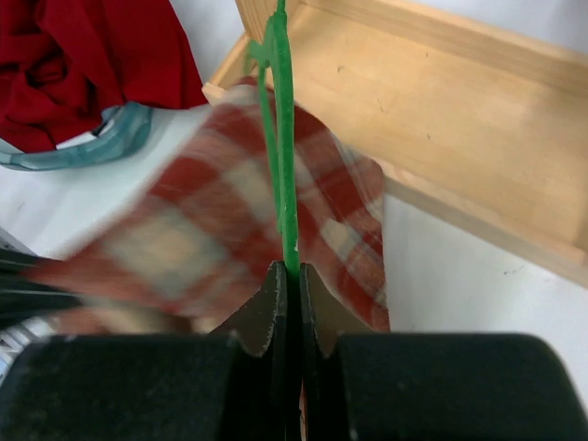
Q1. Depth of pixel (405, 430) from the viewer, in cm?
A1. Approximately 3.0 centimeters.

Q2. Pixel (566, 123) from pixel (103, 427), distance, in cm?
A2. It's about 55.7 centimeters.

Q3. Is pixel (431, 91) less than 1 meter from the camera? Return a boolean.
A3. true

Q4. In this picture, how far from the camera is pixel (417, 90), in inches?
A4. That's 19.3 inches.

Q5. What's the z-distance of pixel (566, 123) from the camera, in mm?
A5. It's about 441 millimeters away.

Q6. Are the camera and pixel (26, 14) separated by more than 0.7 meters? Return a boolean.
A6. false

